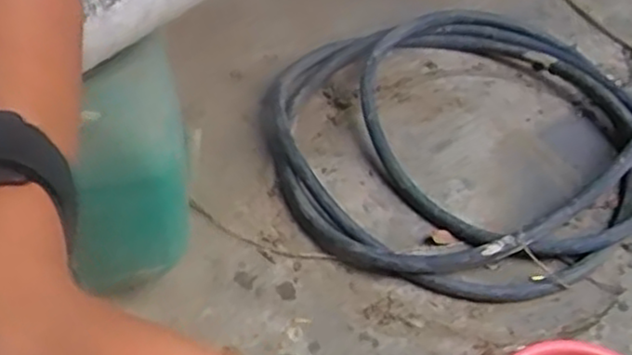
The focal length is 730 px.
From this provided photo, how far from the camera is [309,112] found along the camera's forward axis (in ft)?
5.748

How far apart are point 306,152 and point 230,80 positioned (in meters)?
0.256

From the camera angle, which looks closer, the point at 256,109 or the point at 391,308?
the point at 391,308

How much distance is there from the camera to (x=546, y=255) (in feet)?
5.161

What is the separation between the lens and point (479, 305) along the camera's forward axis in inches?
58.76

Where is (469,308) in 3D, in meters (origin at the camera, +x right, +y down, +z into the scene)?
(0.309, 0.264, 1.474)

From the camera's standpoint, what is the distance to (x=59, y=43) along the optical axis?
0.303 meters

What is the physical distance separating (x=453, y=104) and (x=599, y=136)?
36.7cm

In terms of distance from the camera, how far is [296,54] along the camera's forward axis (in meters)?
1.903

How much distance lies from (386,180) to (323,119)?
22.1 cm

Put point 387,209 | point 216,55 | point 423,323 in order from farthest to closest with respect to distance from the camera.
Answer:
point 216,55
point 387,209
point 423,323

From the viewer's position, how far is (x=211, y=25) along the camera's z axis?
182.9 cm

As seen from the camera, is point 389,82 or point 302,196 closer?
point 302,196

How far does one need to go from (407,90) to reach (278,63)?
323 millimetres

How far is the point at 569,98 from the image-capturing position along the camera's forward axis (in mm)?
1932

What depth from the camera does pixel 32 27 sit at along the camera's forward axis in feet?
0.961

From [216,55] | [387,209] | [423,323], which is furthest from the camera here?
[216,55]

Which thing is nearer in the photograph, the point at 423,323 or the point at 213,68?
the point at 423,323

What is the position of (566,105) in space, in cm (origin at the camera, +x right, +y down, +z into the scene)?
(62.3, -17.6, 187.2)

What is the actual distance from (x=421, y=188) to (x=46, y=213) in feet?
4.825

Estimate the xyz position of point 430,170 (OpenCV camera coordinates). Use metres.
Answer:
(0.260, -0.014, 1.680)

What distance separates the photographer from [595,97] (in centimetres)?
188.7

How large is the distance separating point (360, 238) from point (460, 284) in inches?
9.24
